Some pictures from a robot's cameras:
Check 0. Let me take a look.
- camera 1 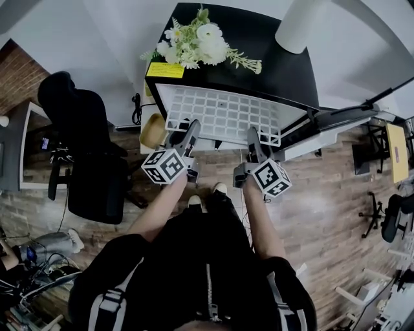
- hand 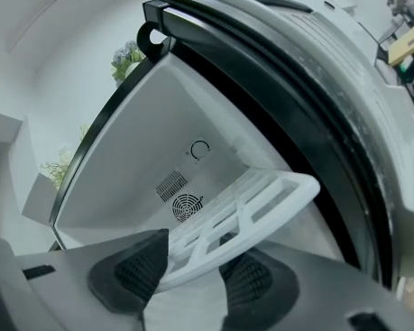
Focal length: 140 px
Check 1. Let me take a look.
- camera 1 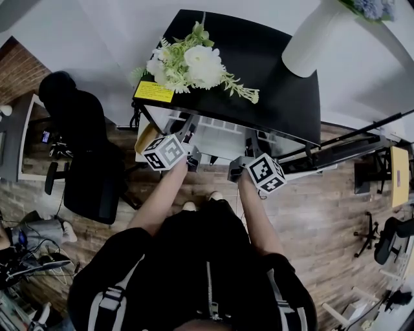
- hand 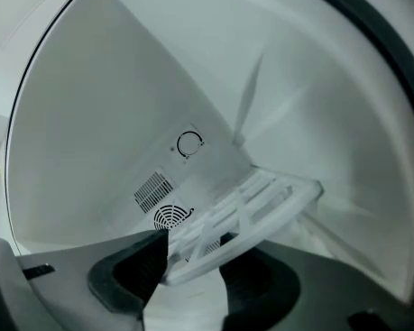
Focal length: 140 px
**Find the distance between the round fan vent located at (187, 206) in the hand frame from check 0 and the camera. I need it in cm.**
31.7 cm.

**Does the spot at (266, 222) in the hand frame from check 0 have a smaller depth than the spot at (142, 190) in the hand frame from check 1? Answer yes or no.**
Yes.

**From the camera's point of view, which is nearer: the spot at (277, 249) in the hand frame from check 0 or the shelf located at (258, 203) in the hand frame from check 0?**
The spot at (277, 249) in the hand frame from check 0.

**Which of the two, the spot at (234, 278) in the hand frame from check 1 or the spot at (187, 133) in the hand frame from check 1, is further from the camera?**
The spot at (187, 133) in the hand frame from check 1.

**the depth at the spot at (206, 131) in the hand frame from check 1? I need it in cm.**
21.5 cm.

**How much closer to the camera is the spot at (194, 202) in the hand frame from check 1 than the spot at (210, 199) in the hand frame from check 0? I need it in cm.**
9.1 cm.

